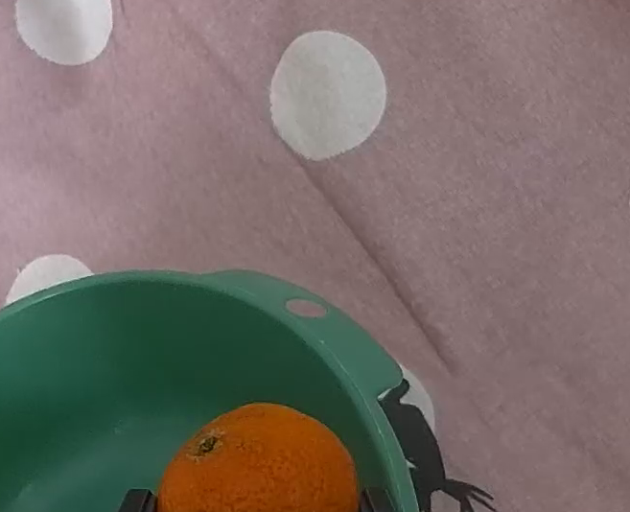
The Euclidean distance from the cloth at x=264, y=127 to pixel x=401, y=133 measures 0.076m.
Pixel x=8, y=123 and pixel x=181, y=180 sit about 0.115m from each other.
From where the picture was taken, the cloth at x=264, y=127 is about 0.312m away.
Taking depth into account, pixel x=595, y=149 and pixel x=321, y=389 are 0.180m apart.
Measured point to point, pixel x=105, y=207 and pixel x=158, y=27 are 0.112m apart.
Comparing how far pixel x=401, y=133 and pixel x=181, y=180 are from the camera, the nearer is pixel x=401, y=133.
The extra depth of pixel x=105, y=207 over pixel x=595, y=149 is 0.079m.
